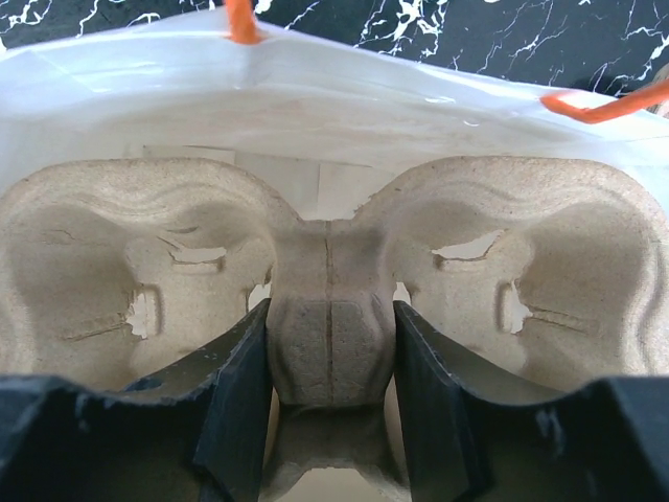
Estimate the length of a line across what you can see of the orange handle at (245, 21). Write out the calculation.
True size ≈ 2.0 cm
Endpoints: (229, 24), (255, 20)
Size in pixels = √((255 − 229)² + (24 − 20)²) = 26 px
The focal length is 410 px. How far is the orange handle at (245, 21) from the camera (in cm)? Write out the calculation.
Depth = focal length × true size / size in pixels = 410 × 2.0 / 26 = 31.5 cm
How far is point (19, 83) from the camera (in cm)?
28.3
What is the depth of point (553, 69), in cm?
38.1
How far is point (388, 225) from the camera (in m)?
0.11
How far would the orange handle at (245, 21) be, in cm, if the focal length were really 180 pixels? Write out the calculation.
Depth = focal length × true size / size in pixels = 180 × 2.0 / 26 = 13.8 cm
